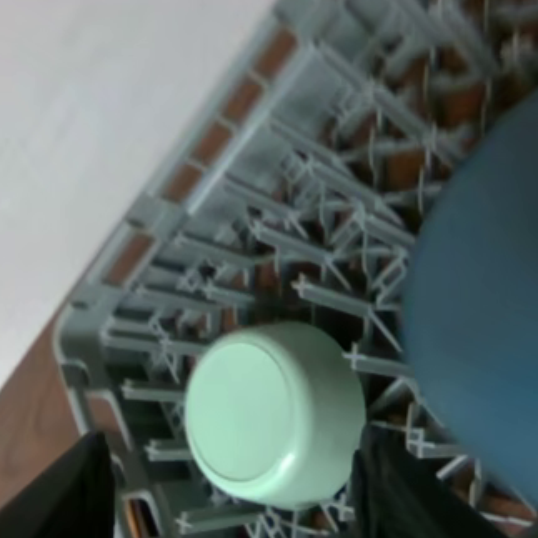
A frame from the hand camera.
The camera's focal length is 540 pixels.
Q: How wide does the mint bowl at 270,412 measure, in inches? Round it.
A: 4
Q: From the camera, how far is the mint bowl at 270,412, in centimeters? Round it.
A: 31
